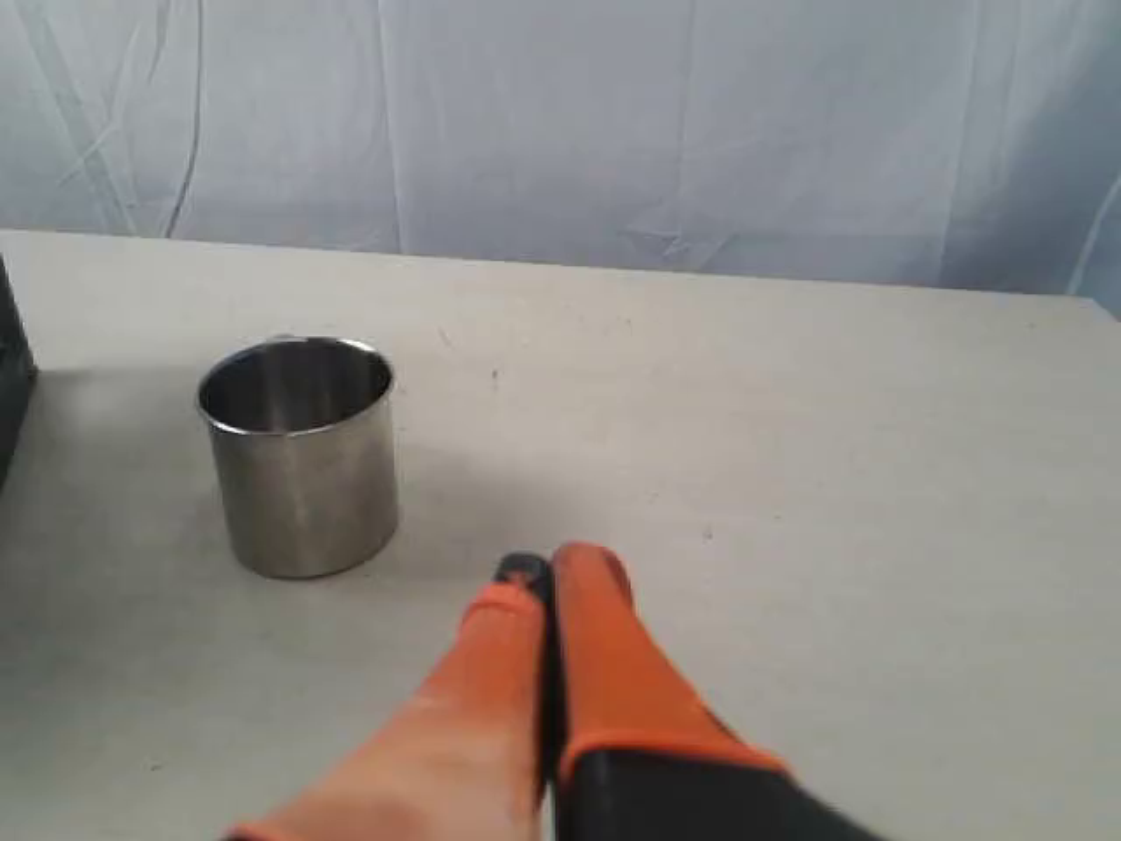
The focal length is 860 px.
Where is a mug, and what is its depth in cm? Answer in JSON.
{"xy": [302, 456], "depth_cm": 35.8}
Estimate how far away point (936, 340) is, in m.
0.61
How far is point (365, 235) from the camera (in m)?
0.77
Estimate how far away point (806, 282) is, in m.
0.69
